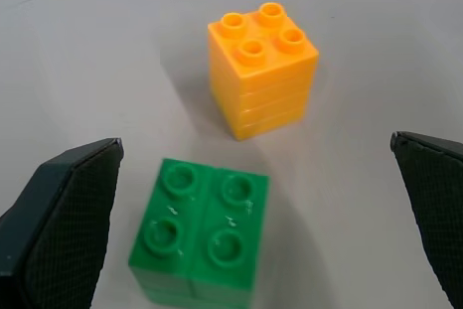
Sweeping your gaze up the frame from its lower edge, which would you notice first, the green cube at 201,236 or the yellow cube at 260,69?
Options: the green cube | the yellow cube
-> the green cube
If this photo were turned upside down, which would then appear higher in it: the green cube at 201,236 or the yellow cube at 260,69?
Options: the green cube | the yellow cube
-> the green cube
